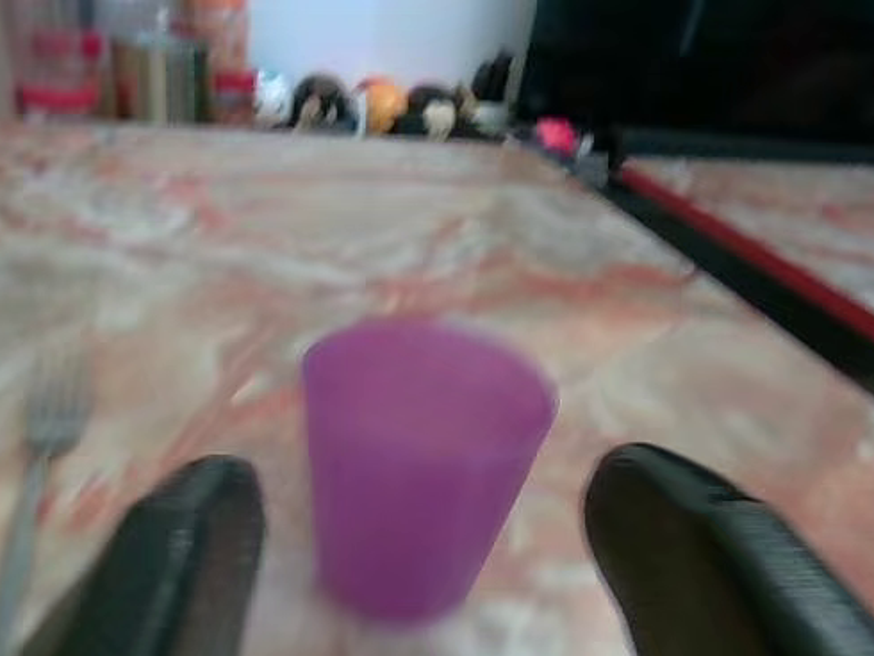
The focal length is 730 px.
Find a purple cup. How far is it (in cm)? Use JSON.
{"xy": [407, 512], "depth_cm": 18.6}
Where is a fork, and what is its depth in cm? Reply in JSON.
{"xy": [57, 405], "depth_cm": 31.2}
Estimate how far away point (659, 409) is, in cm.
35.8
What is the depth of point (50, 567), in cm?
23.8
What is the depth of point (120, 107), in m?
1.07
